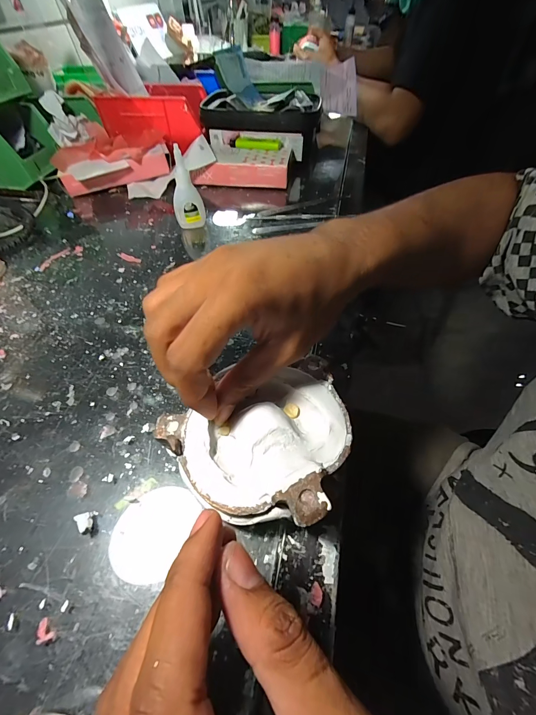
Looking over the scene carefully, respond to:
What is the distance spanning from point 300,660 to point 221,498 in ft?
0.249

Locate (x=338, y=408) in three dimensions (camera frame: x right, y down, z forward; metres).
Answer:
(0.044, 0.032, 0.187)

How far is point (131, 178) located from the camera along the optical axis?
455 millimetres

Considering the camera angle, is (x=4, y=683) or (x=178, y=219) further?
(x=178, y=219)

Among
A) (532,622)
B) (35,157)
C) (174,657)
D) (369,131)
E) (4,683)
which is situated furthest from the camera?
(369,131)

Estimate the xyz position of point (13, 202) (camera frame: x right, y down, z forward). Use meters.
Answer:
(-0.365, -0.221, 0.433)

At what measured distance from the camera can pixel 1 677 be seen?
0.136m

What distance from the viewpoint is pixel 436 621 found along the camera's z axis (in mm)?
253

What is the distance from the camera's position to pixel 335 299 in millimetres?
172

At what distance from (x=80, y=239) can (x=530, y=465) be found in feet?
1.642

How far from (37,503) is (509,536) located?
328 millimetres

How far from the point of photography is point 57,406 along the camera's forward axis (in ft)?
0.740

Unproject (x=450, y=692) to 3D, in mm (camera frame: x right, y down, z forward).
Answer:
(145, 268, 238)

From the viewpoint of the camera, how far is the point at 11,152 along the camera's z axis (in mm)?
415

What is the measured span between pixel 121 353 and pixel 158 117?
1.427 feet

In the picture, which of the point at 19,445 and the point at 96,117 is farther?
the point at 96,117

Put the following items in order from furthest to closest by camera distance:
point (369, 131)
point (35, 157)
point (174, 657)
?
point (369, 131)
point (35, 157)
point (174, 657)

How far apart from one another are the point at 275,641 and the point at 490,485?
9.11 inches

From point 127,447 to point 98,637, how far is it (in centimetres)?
9.5

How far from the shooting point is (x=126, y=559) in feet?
0.540

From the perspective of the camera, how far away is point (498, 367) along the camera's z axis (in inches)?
43.36

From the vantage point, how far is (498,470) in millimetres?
234

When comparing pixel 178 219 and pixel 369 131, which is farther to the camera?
pixel 369 131
